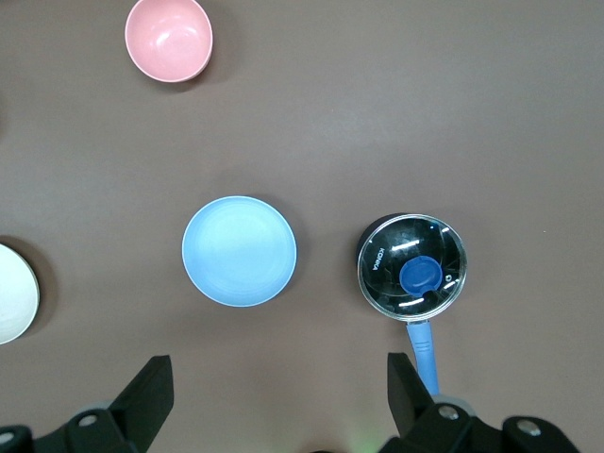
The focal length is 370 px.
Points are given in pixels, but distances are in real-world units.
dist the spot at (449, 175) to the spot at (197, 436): 67.8 cm
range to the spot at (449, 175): 62.9 cm
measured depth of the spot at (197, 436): 70.1 cm
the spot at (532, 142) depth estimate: 61.8 cm
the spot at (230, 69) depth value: 61.4 cm
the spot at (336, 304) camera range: 66.4 cm
